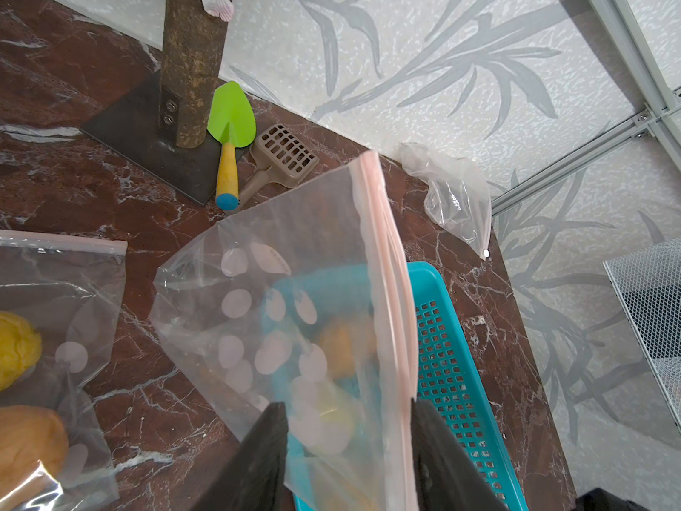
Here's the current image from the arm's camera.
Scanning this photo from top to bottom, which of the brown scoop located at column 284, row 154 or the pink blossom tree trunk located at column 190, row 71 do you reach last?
The brown scoop.
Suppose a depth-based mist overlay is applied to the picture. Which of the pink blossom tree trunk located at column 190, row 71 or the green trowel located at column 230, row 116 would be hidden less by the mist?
The pink blossom tree trunk.
